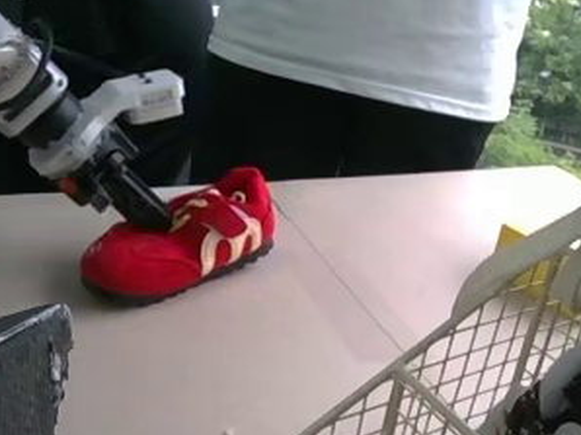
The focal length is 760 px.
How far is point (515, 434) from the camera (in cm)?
22.4
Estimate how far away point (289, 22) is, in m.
0.86
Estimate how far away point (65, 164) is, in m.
0.53
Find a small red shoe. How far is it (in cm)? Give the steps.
Pixel: (221, 231)
Endpoints: (89, 287), (272, 203)
Size in pixels = sqrt((272 - 89)^2 + (287 - 203)^2) = 201 px
Physical size ≈ 15.0 cm
Depth = focal length * physical size / size in pixels = 760 * 15.0 / 201 = 56.7 cm
